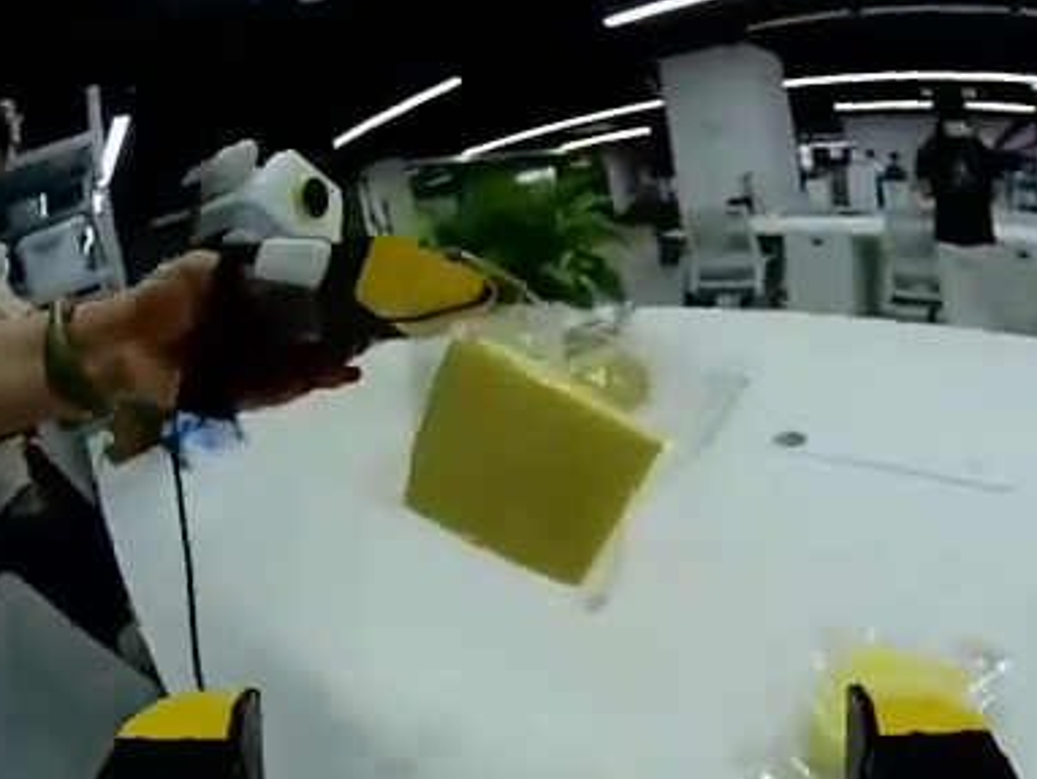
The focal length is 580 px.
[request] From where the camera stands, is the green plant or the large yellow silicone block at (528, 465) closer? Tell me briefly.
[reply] the large yellow silicone block
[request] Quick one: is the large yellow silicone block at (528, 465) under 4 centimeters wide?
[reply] no
